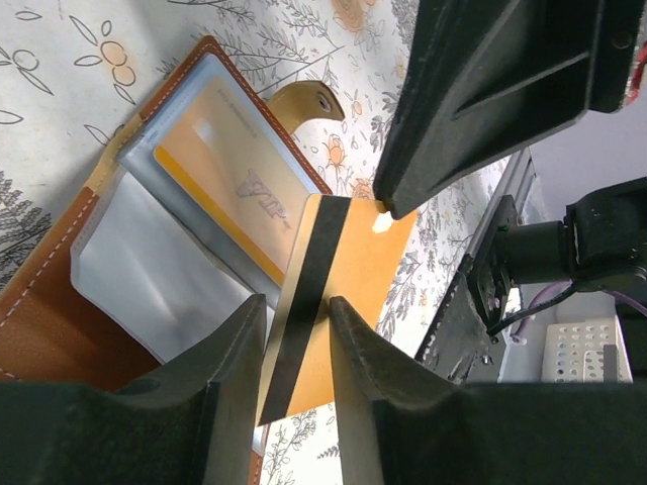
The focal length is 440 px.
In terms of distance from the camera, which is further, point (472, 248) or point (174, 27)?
point (472, 248)

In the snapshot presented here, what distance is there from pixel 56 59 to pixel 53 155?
0.033 meters

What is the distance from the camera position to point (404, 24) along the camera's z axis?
1.233ft

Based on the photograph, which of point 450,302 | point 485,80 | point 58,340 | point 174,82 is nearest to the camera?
point 58,340

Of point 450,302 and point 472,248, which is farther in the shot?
point 472,248

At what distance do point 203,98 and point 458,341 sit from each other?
0.953 feet

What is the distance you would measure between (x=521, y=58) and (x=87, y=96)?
0.145 m

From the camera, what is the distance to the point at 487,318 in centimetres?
41.4

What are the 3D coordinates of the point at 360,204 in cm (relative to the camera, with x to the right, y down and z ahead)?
(1.2, -1.2, 13.9)

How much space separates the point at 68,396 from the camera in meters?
0.032

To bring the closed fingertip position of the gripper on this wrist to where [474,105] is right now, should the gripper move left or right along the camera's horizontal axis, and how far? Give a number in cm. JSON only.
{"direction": "right", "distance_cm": 5.6}

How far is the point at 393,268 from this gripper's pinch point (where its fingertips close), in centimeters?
4.0

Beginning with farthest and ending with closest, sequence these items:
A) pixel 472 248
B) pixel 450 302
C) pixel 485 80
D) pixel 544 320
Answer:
pixel 544 320 → pixel 472 248 → pixel 450 302 → pixel 485 80

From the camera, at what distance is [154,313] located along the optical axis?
0.124 m

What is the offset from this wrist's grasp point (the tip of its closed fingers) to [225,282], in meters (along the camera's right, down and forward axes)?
(-0.028, -0.005, 0.014)

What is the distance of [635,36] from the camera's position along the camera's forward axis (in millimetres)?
135

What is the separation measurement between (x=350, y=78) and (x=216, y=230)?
17.2 cm

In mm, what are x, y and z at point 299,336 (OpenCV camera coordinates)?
(-8, 31, 144)

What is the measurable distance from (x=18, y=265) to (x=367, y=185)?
20.7 centimetres

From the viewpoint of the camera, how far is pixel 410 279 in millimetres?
318

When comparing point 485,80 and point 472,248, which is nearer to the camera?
point 485,80

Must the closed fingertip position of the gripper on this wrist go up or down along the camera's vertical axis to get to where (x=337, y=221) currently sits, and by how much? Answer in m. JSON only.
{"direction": "up", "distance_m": 0.027}

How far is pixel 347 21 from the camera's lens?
0.296 m

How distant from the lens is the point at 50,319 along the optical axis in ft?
0.341

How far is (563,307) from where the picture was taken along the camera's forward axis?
25.50 inches

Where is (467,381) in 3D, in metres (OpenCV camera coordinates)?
(0.122, 0.118, 0.372)

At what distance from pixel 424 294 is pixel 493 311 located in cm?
13.1
